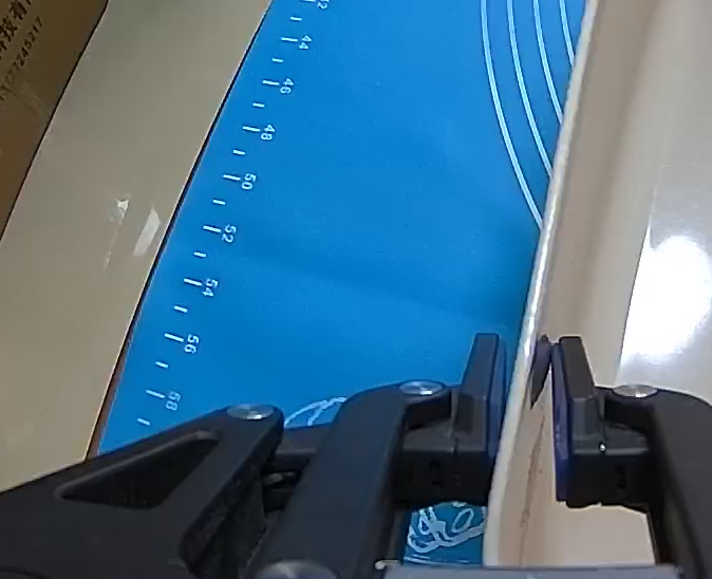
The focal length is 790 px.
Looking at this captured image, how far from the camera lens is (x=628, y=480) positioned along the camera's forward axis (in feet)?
0.312

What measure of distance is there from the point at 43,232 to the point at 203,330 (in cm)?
65.0

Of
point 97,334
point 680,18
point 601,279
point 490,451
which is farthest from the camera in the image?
point 97,334

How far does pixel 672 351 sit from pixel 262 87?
6.79 inches

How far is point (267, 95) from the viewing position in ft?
0.937

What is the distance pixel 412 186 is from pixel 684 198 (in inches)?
3.54

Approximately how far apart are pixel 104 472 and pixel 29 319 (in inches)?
31.30

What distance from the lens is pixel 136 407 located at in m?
0.255

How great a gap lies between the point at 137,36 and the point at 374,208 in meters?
0.748

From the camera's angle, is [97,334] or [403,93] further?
[97,334]

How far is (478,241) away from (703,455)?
0.574 ft

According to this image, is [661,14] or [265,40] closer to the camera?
[661,14]

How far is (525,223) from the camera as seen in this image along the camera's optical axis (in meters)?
0.250

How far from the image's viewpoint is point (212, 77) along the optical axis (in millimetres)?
856

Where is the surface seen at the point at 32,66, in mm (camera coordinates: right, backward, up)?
(-379, -822, 234)

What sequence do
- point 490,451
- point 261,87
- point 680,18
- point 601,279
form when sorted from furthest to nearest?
1. point 261,87
2. point 680,18
3. point 601,279
4. point 490,451

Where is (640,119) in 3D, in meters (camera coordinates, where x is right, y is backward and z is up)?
(0.093, -0.242, 0.055)

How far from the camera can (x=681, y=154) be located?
24.1 cm

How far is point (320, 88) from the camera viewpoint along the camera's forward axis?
28.2cm

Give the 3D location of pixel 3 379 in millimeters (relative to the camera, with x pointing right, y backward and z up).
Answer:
(-381, -785, -106)

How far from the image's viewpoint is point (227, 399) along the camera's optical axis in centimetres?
25.0

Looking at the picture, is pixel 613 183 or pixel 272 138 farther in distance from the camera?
pixel 272 138

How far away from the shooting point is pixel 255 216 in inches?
10.59
